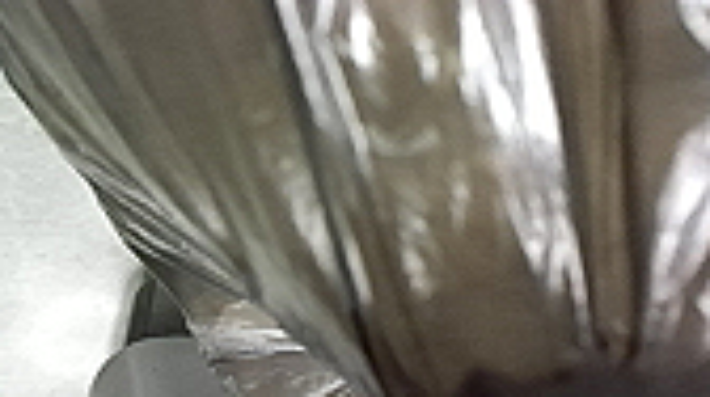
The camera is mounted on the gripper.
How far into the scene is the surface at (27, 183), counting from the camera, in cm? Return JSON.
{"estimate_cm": 40.7}
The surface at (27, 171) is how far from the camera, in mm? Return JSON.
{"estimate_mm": 405}
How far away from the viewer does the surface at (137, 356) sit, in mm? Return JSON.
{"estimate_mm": 307}
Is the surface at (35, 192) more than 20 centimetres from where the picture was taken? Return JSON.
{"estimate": true}
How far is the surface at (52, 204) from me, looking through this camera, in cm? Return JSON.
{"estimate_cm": 42.0}
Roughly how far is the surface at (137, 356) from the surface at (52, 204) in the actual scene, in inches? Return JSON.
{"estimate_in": 9.0}
